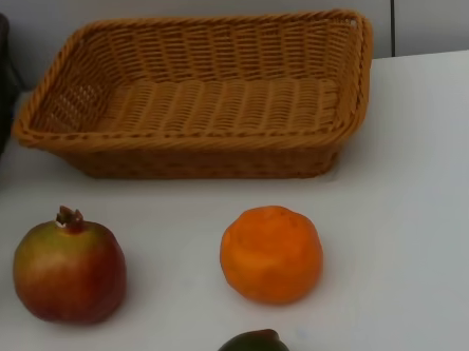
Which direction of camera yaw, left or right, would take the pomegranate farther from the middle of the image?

right

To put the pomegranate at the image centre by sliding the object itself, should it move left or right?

right

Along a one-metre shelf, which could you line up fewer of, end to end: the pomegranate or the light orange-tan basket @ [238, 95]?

the light orange-tan basket

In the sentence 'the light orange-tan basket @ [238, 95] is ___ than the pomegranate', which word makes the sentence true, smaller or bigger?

bigger

